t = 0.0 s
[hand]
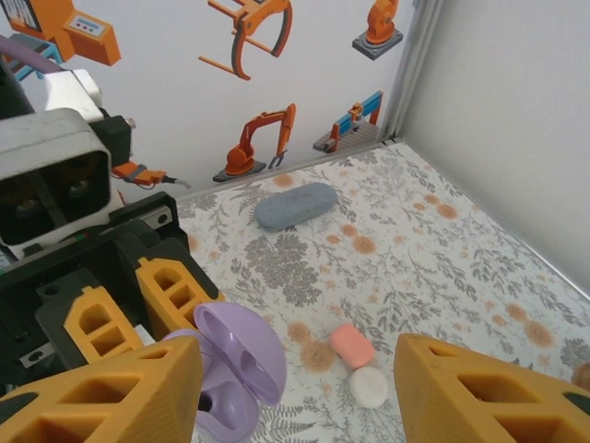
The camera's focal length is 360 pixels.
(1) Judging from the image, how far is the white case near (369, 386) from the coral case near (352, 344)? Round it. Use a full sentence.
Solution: The coral case near (352, 344) lies at a distance from the white case near (369, 386) of about 6 cm.
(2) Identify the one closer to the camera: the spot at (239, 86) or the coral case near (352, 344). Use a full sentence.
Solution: Comparing how far the spot at (239, 86) and the coral case near (352, 344) are from the camera, the nearer is the coral case near (352, 344).
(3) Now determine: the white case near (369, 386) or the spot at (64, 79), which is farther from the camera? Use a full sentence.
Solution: Of the white case near (369, 386) and the spot at (64, 79), the one with the larger depth is the white case near (369, 386).
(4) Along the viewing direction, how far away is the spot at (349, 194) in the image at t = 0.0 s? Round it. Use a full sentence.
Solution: Along the camera's viewing axis, the spot at (349, 194) in the image at t = 0.0 s is 73 cm out.
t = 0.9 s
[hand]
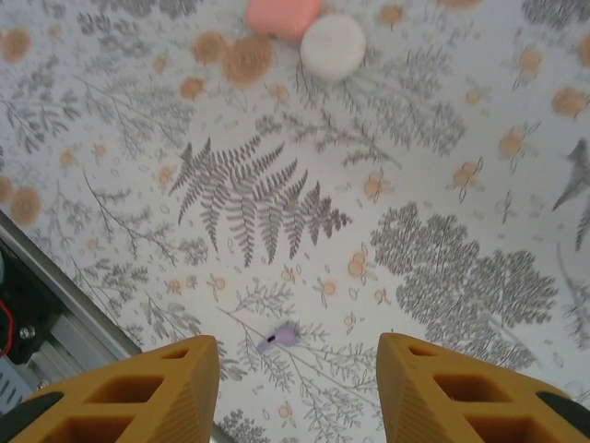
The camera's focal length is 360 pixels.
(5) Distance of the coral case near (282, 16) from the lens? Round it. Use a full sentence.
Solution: From the look of it, the coral case near (282, 16) is 28 cm from the camera.
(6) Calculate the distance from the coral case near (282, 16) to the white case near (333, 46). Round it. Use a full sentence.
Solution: The segment joining the coral case near (282, 16) and the white case near (333, 46) has a length of 5 cm.
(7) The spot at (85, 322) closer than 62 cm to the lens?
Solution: yes
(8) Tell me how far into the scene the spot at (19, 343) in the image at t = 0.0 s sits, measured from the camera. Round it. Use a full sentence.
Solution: From the look of it, the spot at (19, 343) in the image at t = 0.0 s is 17 cm from the camera.
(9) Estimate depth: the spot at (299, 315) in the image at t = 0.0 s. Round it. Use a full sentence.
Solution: The spot at (299, 315) in the image at t = 0.0 s sits 54 cm from the camera.
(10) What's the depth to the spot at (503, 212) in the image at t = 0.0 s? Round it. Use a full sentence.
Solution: Looking through the camera, the spot at (503, 212) in the image at t = 0.0 s is about 75 cm away.
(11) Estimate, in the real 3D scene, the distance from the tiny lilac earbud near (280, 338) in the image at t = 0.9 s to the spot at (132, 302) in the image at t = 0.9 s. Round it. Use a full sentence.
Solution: The distance separating the tiny lilac earbud near (280, 338) in the image at t = 0.9 s and the spot at (132, 302) in the image at t = 0.9 s is roughly 14 cm.
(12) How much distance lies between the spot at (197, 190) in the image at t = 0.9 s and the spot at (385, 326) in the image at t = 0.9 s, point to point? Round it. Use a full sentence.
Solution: The distance from the spot at (197, 190) in the image at t = 0.9 s to the spot at (385, 326) in the image at t = 0.9 s is 18 cm.
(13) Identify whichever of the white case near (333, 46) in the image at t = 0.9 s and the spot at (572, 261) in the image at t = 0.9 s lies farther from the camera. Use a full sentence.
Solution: Between the white case near (333, 46) in the image at t = 0.9 s and the spot at (572, 261) in the image at t = 0.9 s, the one lying at greater depth is the white case near (333, 46) in the image at t = 0.9 s.
